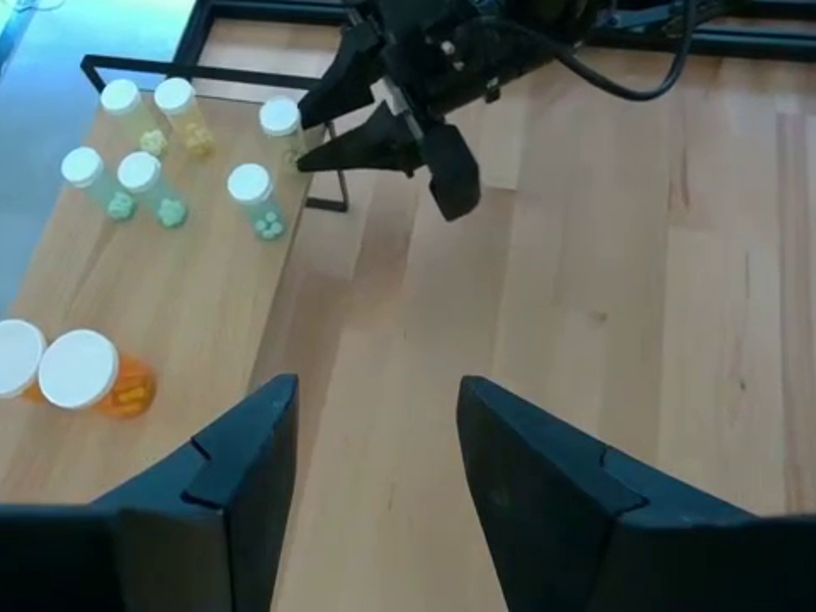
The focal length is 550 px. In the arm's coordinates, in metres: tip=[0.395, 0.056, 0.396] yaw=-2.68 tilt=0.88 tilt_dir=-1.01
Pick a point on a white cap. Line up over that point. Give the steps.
White cap: pixel (9, 347)
Going straight down, the gripper lands at: (403, 574)
Gap right in the picture: about -0.220 m
Gap up in the picture: about 0.106 m
Picture right, in the arm's axes = (cos(yaw), sin(yaw)) = (cos(-2.68), sin(-2.68)) = (-0.895, -0.445)
Picture up, in the arm's axes = (-sin(yaw), cos(yaw)) = (0.445, -0.895)
Move = gap right * picture right + gap up * picture up = -0.220 * (-0.895, -0.445) + 0.106 * (0.445, -0.895) = (0.244, 0.003) m
Goal = tip + move = (0.395, 0.056) + (0.244, 0.003) = (0.639, 0.059) m
Distance to move = sqrt(0.244^2 + 0.003^2) = 0.244 m
Lined up to begin with (within 0.02 m)? 0.244 >= 0.02, so no
